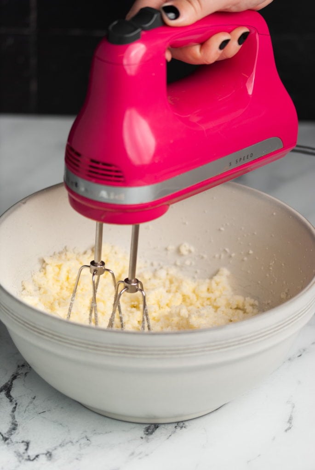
What size is the bowl base at (148, 418) along its longest edge (cm)? Roughly is fine.
In real life, the bowl base at (148, 418) is about 11 centimetres long.
I'm wondering whether the silver metal band on mixer at (171, 182) is less wide than 3 centimetres.
yes
Can u tell how long the pink hand mixer at (170, 129) is
In cm, please. Roughly is fine.
In the real world, the longest dimension of the pink hand mixer at (170, 129) is about 27 centimetres.
Give me the direct distance from the silver metal band on mixer at (171, 182) to the metal beater at (125, 284). In cm, please. Roughly is fine.
Going straight from the silver metal band on mixer at (171, 182) to the metal beater at (125, 284) covers 11 centimetres.
